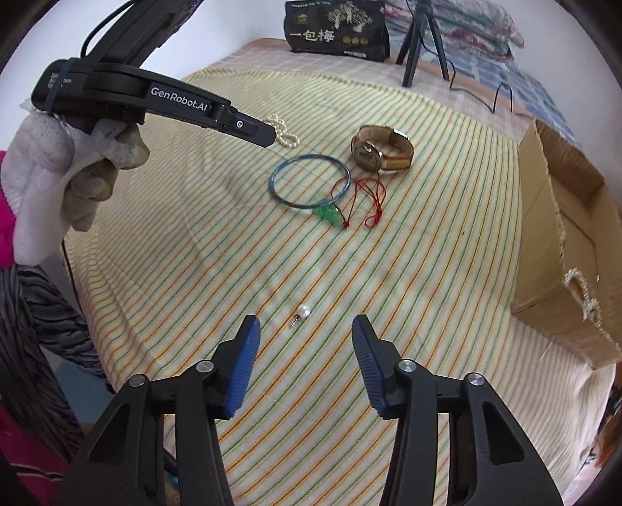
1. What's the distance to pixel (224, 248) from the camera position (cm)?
about 18.4 cm
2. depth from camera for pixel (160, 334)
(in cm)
about 15.6 cm
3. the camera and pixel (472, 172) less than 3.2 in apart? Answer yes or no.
no
